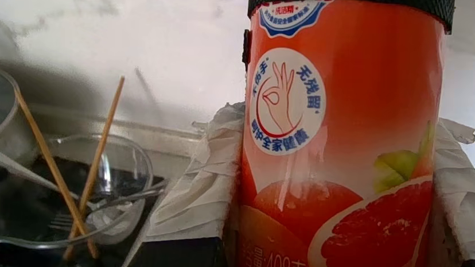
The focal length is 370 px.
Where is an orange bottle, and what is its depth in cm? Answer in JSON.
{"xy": [346, 95], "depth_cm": 8.8}
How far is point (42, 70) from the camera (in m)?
0.577
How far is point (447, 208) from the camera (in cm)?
9.7
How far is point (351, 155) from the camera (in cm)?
9.0
